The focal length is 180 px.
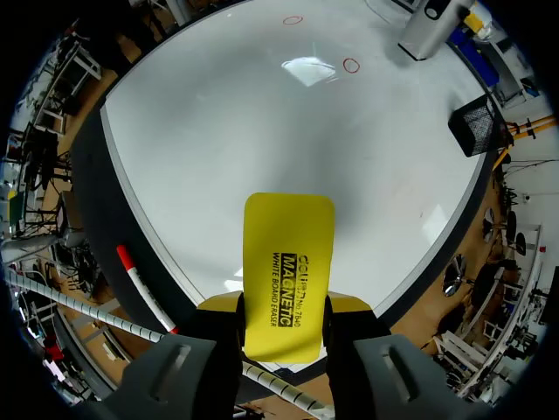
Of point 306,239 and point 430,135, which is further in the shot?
point 430,135

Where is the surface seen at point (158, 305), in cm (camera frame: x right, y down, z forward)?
(-16.8, 12.2, 18.1)

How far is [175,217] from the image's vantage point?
0.594 ft

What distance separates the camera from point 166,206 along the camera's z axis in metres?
0.181

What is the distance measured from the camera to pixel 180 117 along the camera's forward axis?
18.1 centimetres

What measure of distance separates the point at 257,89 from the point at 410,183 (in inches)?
8.61

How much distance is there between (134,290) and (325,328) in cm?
26.6

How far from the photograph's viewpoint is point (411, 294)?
0.190m

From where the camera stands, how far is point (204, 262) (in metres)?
0.182

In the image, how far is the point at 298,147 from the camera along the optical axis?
0.602 feet

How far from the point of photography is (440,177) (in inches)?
7.38

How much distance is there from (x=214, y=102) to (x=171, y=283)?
22.5 centimetres

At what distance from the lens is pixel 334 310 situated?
77 millimetres

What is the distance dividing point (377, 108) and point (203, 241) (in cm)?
26.2

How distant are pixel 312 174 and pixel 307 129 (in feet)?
0.166

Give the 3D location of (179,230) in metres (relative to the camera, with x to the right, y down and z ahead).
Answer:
(-0.117, 0.018, 0.181)

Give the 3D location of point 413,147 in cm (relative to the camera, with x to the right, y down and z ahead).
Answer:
(16.9, -8.7, 18.6)

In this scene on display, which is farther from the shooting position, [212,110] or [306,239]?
[212,110]

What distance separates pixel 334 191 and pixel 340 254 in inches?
2.60

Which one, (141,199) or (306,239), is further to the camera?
(141,199)

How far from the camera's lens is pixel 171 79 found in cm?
18.1
